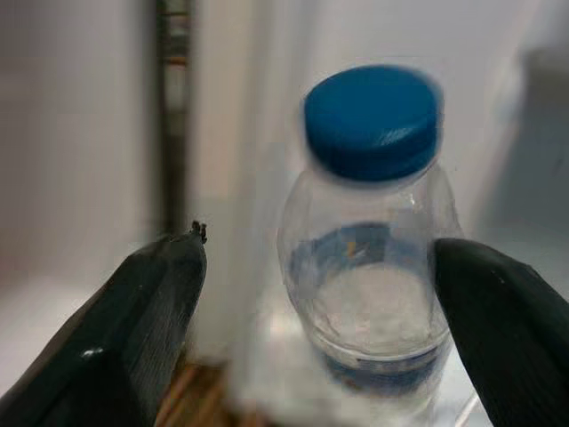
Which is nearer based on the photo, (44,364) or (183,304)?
(44,364)

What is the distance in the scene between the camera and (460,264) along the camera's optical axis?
0.08 metres

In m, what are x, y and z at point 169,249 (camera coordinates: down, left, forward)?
(0.008, 0.026, 0.079)

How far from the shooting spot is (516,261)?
80mm

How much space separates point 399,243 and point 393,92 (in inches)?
1.71

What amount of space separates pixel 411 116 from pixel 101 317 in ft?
0.23

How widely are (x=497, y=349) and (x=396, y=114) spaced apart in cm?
5.1

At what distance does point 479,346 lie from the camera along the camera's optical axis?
0.07 meters

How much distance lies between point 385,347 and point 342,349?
13 mm

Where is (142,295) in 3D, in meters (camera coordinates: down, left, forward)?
(0.015, 0.027, 0.066)

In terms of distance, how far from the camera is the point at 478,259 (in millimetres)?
81

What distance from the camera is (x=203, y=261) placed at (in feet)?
0.32

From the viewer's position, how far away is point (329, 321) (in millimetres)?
117

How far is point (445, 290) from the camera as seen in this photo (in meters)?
0.08

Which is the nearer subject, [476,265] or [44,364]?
[44,364]

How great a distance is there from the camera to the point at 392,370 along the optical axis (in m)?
0.11

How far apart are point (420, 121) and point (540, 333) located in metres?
0.04

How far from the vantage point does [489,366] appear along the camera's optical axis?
74 mm

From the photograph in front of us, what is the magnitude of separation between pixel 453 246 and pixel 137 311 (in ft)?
0.22

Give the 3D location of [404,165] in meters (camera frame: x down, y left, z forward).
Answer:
(-0.010, -0.024, 0.076)
